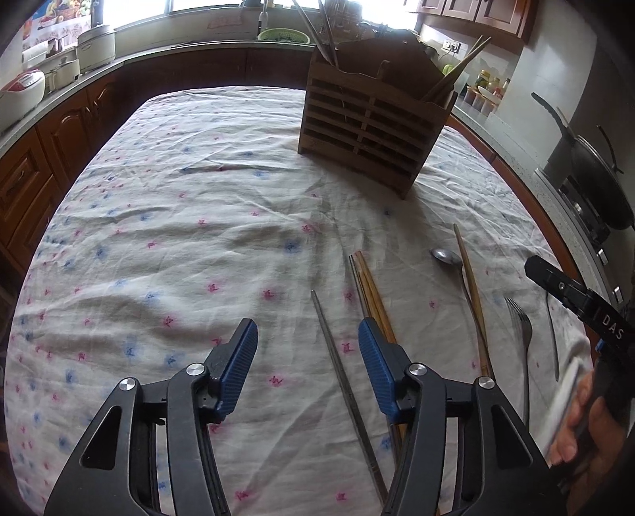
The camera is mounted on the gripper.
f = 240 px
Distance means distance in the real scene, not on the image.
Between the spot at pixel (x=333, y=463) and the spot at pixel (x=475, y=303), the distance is 183 mm.
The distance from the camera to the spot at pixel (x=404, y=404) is 65 mm.
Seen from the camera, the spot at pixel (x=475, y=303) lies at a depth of 189 mm.
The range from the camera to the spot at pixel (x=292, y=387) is 131 mm.
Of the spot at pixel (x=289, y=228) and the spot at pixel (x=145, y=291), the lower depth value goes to the spot at pixel (x=145, y=291).
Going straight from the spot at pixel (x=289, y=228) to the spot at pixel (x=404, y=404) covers 161 mm.
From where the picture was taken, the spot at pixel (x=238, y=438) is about 108 mm away.
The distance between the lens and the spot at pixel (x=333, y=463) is 106 mm.
